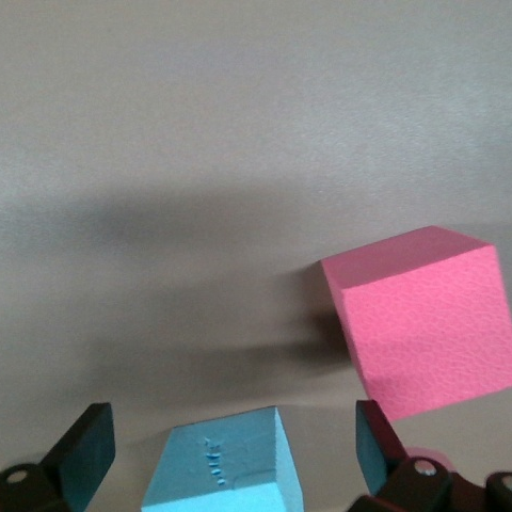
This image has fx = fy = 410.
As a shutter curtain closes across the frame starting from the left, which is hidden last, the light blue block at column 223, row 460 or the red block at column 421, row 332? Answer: the red block
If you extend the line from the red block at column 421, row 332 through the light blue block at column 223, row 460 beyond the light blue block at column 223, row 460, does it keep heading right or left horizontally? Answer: left
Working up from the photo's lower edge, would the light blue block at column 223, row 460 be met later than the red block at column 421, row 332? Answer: no
